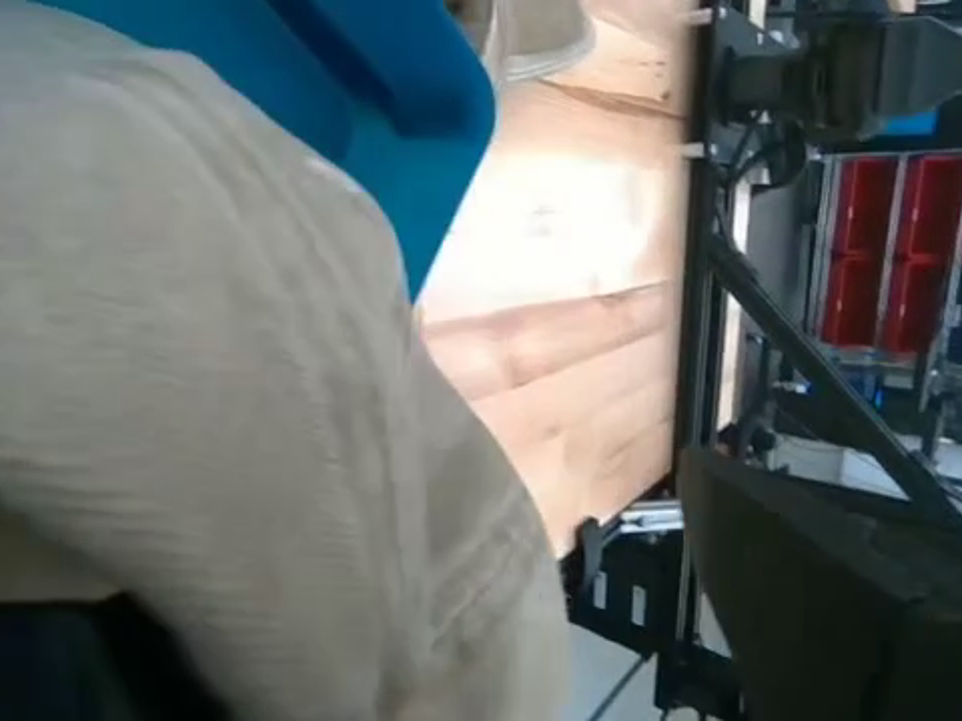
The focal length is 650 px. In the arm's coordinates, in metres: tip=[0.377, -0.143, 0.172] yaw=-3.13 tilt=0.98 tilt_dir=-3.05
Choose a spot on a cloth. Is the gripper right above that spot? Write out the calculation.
Cloth: pixel (125, 337)
Where the gripper would land: (66, 344)
Error right in the image: about -0.053 m, ignoring height (the point only appears right of the landing spot because of the viewpoint)
Error up in the image: about 0.033 m
Image right, in the arm's axes = (cos(yaw), sin(yaw)) = (cos(-3.13), sin(-3.13)) = (-1.000, -0.012)
Image up, in the arm's axes = (-sin(yaw), cos(yaw)) = (0.012, -1.000)
Move = error right * image right + error up * image up = -0.053 * (-1.000, -0.012) + 0.033 * (0.012, -1.000) = (0.053, -0.032) m
Goal = tip + move = (0.377, -0.143) + (0.053, -0.032) = (0.430, -0.175) m
Length of the move = sqrt(0.053^2 + (-0.032)^2) = 0.062 m
Lined up (within 0.02 m)? 0.062 >= 0.02, so no
